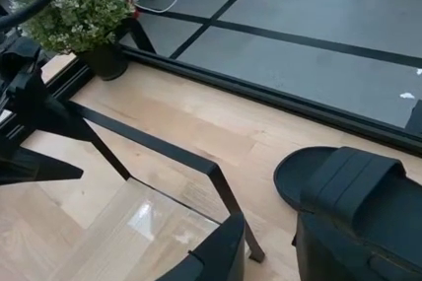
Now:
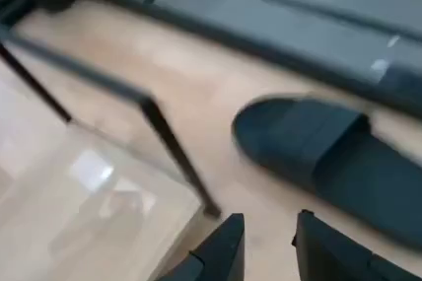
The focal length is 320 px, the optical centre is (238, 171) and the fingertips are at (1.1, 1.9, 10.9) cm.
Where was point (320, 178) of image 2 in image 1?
[360, 223]
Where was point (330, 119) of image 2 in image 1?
[368, 165]
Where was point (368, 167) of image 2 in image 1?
[405, 211]
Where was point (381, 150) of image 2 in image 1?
[417, 195]
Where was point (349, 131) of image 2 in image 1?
[386, 177]
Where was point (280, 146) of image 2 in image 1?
[321, 193]
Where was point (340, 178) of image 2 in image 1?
[380, 222]
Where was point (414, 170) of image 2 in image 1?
out of view
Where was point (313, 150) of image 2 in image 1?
[352, 196]
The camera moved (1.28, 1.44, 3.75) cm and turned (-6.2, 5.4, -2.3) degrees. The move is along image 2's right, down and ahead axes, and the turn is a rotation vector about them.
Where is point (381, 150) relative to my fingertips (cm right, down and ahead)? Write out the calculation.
Same point in image 1: (417, 195)
Lens distortion: small, but the parallax is too slight for a reliable depth
Depth by eye ≈ 29.4 cm
Right of the camera = (x − centre x) × depth / focal length = (381 − 238) × 29.4 / 320 = 13.1 cm
Down from the camera = (y − centre y) × depth / focal length = (150 − 171) × 29.4 / 320 = -1.9 cm
Offset = (right, down, depth) − fingertips = (13.1, -1.9, 29.4) − (1.1, 1.9, 10.9) = (12.0, -3.8, 18.5) cm
Between the fingers? no
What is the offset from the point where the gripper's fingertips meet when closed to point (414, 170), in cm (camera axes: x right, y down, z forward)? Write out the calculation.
Same point in image 1: out of view, so can't triangulate
Depth by eye ≈ 28.3 cm
Right of the camera ≈ 15.7 cm
Down from the camera ≈ -0.2 cm
Offset = (right, down, depth) − fingertips = (15.7, -0.2, 28.3) − (1.1, 1.9, 10.9) = (14.6, -2.1, 17.4) cm
Between the fingers? no
